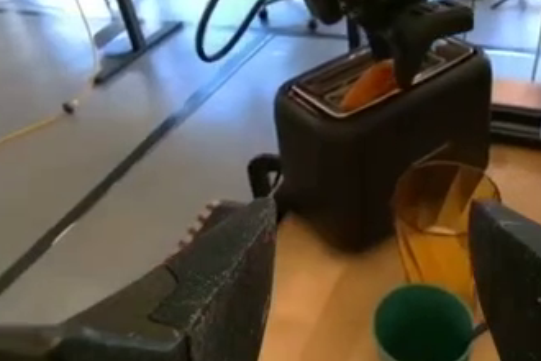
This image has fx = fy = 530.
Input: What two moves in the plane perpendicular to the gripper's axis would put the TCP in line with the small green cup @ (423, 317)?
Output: Right by 0.073 meters; down by 0.243 meters.
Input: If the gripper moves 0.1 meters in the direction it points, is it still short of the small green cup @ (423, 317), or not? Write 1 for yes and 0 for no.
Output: 1
